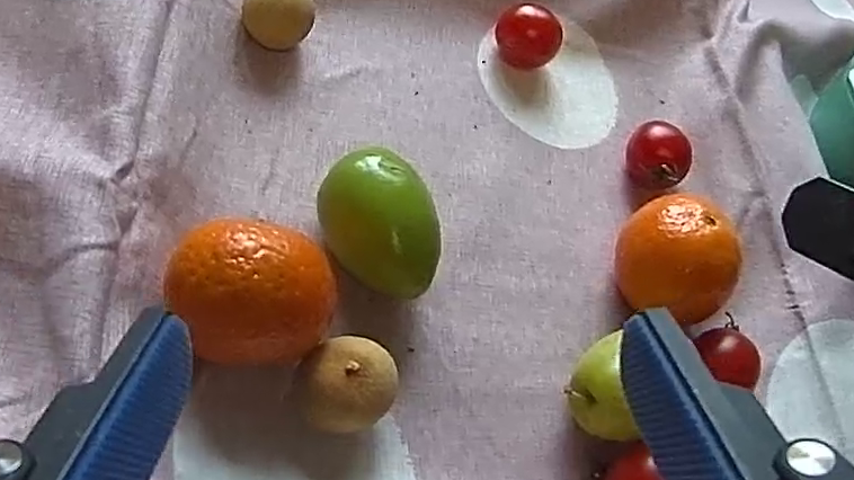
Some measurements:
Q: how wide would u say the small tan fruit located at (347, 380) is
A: 0.026 meters
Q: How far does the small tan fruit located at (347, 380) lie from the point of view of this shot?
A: 0.163 meters
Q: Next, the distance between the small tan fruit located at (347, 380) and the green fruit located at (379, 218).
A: 0.046 meters
